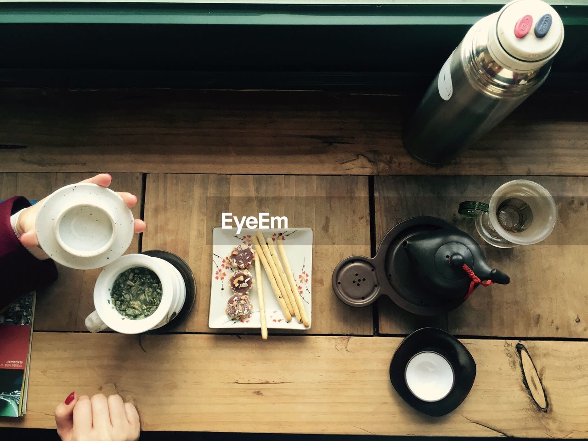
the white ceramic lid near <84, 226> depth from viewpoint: 23.0 inches
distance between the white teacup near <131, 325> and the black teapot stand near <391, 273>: 12.7 inches
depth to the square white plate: 27.1 inches
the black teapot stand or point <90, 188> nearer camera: Point <90, 188>
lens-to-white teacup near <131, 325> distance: 24.0 inches
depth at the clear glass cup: 27.2 inches
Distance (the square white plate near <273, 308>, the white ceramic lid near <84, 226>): 9.9 inches
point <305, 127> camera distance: 28.8 inches
